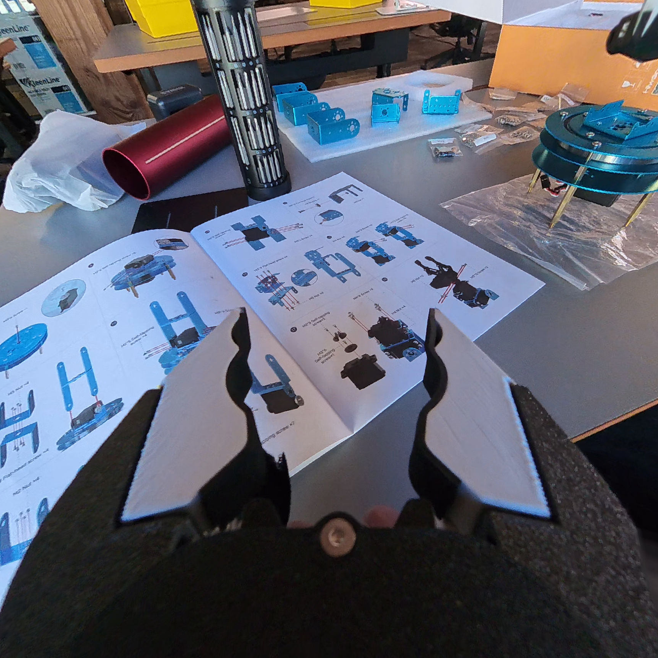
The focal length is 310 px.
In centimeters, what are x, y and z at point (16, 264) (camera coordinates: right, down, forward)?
(-32.3, -6.6, 33.8)

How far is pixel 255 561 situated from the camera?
48mm

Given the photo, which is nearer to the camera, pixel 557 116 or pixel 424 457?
pixel 424 457

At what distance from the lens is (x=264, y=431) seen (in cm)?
18.0

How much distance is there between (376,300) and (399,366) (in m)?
0.067

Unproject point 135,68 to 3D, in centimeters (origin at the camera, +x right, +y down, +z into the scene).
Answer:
(-59.0, -79.9, 100.1)

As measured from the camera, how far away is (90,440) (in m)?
0.195

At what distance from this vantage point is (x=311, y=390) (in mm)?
207

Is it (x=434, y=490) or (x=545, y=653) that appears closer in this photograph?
(x=545, y=653)

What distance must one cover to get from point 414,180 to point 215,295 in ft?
0.933

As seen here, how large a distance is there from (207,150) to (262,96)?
17.1cm

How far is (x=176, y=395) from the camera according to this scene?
0.086 m

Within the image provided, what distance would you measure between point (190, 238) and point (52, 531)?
32.1 centimetres

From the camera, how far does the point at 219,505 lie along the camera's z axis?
65mm

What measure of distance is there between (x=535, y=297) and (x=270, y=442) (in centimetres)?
23.6

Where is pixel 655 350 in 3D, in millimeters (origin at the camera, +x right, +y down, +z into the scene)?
(233, 15, 209)

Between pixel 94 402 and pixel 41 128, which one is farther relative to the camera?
pixel 41 128

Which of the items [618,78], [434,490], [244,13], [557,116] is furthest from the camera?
[618,78]

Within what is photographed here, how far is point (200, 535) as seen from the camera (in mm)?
62

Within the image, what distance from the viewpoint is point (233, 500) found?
68 mm

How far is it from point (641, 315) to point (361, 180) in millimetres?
316

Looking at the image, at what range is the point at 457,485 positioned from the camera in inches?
2.47

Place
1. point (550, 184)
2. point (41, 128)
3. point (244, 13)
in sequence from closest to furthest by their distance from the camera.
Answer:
point (244, 13), point (550, 184), point (41, 128)
